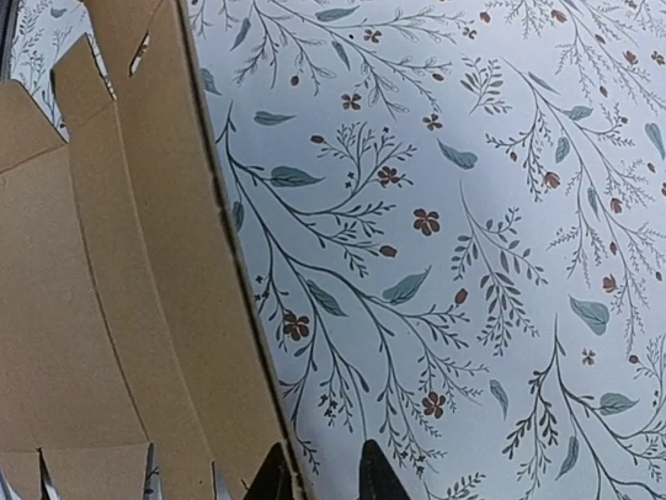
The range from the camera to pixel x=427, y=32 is 11.0 in.
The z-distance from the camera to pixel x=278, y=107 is 10.4 in.
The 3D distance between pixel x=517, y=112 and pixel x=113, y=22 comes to 9.8 in.
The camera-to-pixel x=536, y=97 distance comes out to 10.4 in.
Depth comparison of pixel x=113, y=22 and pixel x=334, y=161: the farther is pixel x=334, y=161.
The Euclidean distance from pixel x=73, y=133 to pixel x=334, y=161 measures 6.0 in.
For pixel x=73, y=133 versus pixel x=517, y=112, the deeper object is pixel x=517, y=112.
